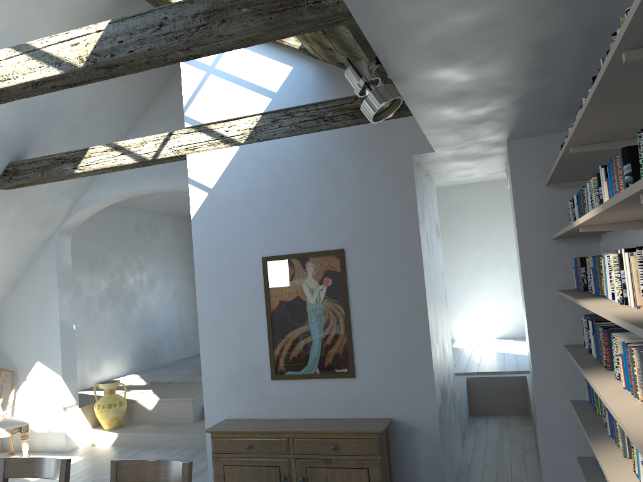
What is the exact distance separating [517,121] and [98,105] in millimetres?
4526

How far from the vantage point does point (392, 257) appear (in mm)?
4447

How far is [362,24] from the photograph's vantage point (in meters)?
2.07

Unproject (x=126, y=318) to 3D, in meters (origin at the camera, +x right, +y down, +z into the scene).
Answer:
(-3.44, 1.37, 9.81)

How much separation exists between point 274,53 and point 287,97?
0.43 m

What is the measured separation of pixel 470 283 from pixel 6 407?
7732 millimetres

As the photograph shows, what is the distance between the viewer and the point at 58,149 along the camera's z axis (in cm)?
613

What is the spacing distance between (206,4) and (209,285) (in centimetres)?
270

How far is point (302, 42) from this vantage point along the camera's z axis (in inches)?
172

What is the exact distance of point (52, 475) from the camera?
2.99 m

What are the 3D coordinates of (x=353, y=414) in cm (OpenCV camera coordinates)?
(26, 140, 449)

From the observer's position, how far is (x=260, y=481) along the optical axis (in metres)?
4.35

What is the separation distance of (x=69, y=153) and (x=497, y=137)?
406cm

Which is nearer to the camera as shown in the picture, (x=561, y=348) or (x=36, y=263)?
(x=561, y=348)

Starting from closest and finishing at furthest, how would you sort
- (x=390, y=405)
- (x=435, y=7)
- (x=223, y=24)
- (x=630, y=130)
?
(x=435, y=7), (x=630, y=130), (x=223, y=24), (x=390, y=405)

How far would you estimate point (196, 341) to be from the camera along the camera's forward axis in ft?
39.1

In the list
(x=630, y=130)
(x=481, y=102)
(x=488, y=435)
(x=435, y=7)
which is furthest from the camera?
(x=488, y=435)

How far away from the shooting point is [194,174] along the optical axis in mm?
5043

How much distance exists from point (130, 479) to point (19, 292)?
533cm

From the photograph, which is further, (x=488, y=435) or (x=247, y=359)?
(x=488, y=435)

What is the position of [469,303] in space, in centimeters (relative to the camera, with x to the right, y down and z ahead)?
(277, 117, 1045)

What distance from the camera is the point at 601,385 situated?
2644 mm
